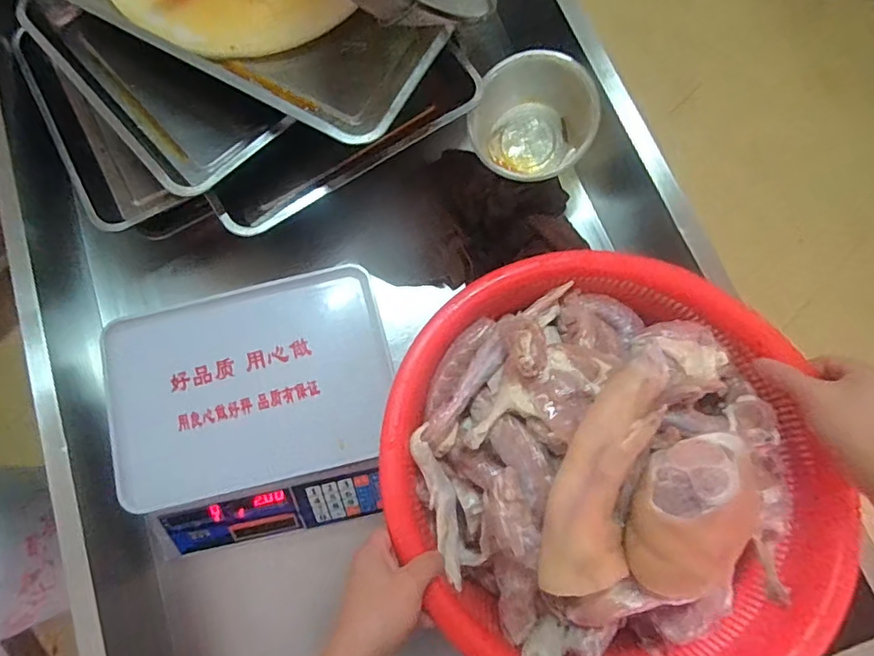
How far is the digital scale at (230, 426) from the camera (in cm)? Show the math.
Edge pixels: (109, 434), (394, 369)
True size: about 34.8 cm
Apparent size = sqrt((394 - 109)^2 + (434 - 369)^2) = 292 px
Focal length: about 530 px
Distance from the camera = focal length * true size / apparent size = 530 * 34.8 / 292 = 63.2 cm
